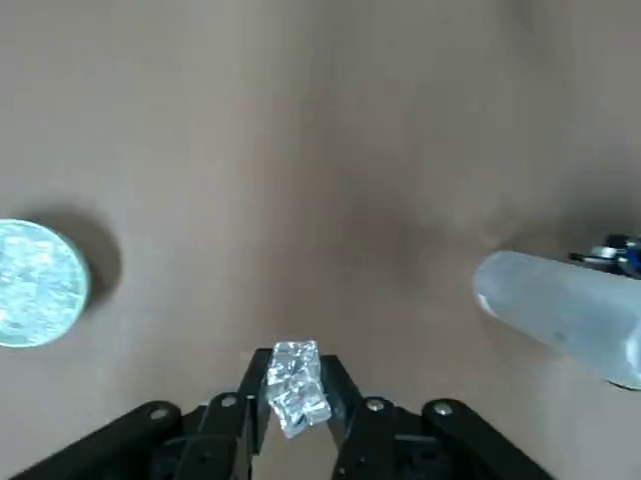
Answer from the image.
Of the two, the point at (x=470, y=118) and the ice cube near (x=293, y=387), the one nearest the camera is the ice cube near (x=293, y=387).
The depth at the point at (x=299, y=283) is 0.48 metres.
The z-distance from the camera to the point at (x=544, y=308) is 0.37 metres.
The range from the camera to the point at (x=311, y=163) is 0.47 metres.
The range from the camera to the point at (x=510, y=101) is 0.49 metres.
Seen from the camera, the point at (x=22, y=150) lies at a depth of 0.43 metres.
distance from the ice cube near (x=293, y=387) to the point at (x=22, y=150) is roughly 0.47 metres
